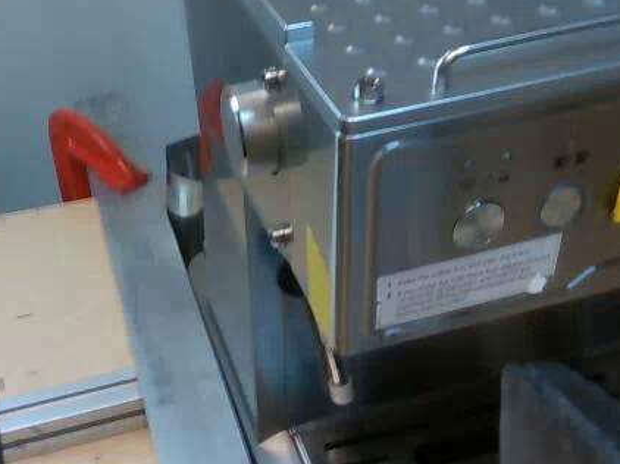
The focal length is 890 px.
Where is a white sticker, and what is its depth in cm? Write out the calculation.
Pixel: (467, 282)
Endpoints: (378, 305), (555, 260)
Size in the image = sqrt((555 - 378)^2 + (305 - 260)^2) = 183 px
Actual size ≈ 6.3 cm
Distance = focal length * actual size / size in the image = 890 * 6.3 / 183 = 30.6 cm
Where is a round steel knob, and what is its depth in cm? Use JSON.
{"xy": [260, 119], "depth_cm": 31.3}
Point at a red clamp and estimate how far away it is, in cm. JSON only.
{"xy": [93, 153], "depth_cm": 72.4}
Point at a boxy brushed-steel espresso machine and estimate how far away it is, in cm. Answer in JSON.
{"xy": [440, 58], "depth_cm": 26.4}
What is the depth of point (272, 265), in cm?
43.8
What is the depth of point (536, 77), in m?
0.254
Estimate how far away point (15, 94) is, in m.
0.926
